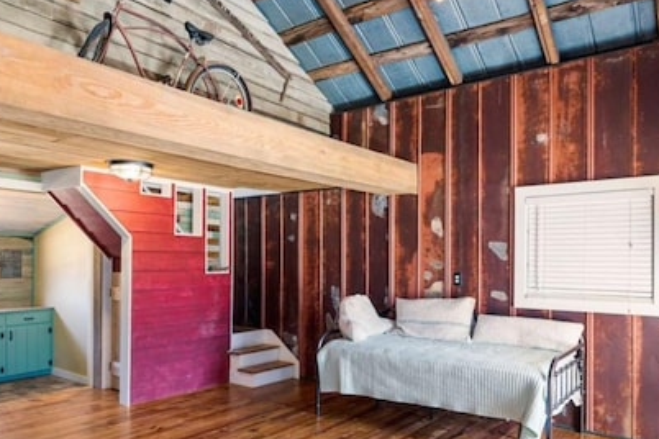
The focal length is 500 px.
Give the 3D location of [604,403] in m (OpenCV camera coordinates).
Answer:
(2.19, 1.48, 3.93)

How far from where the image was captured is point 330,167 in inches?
152

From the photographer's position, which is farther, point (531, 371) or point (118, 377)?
point (118, 377)

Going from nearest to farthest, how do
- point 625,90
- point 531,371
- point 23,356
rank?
point 531,371, point 625,90, point 23,356

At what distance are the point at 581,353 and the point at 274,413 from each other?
8.61 feet

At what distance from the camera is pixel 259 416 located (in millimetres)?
4222

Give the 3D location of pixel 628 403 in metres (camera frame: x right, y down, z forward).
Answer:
(2.32, 1.44, 3.84)

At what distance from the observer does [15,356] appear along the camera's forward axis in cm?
592

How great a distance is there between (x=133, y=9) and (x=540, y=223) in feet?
12.2

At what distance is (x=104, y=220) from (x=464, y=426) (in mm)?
3714

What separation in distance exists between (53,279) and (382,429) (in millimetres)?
4774

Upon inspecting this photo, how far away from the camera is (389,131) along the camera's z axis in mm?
5307

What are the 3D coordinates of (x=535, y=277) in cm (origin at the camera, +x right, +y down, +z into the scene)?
(178, 52, 435)

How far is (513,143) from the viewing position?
453 cm

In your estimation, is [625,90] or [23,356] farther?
[23,356]

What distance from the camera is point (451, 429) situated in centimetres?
395

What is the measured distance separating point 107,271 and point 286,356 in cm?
223

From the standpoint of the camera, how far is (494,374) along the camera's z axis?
3.44 meters

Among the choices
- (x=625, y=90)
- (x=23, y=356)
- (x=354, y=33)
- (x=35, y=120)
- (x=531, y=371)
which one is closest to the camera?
(x=35, y=120)

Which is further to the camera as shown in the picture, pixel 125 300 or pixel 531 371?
pixel 125 300

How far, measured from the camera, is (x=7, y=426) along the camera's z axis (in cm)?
381

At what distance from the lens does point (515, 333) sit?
13.8ft

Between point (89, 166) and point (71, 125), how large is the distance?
196 centimetres
